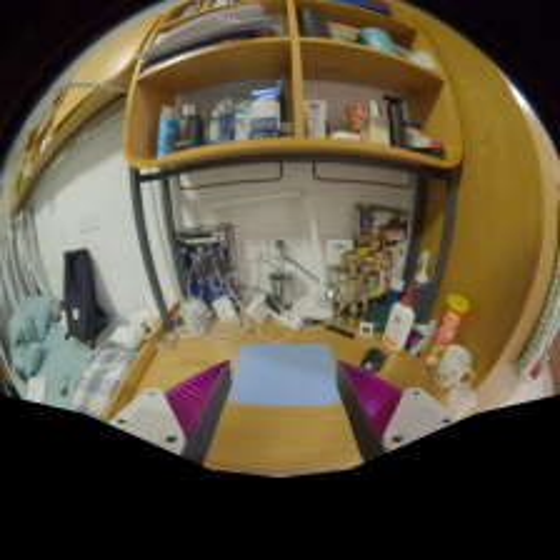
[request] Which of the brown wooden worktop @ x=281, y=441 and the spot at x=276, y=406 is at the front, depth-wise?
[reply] The brown wooden worktop @ x=281, y=441.
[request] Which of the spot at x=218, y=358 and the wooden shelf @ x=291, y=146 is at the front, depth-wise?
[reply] The wooden shelf @ x=291, y=146.
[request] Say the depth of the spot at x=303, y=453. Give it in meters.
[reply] It's roughly 0.337 meters from the lens.
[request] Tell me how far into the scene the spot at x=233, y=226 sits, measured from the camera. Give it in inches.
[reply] About 29.3 inches.
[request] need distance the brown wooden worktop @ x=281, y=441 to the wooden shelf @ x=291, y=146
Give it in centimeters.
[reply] Just about 61.5 centimeters.
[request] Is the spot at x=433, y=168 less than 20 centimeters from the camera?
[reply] no
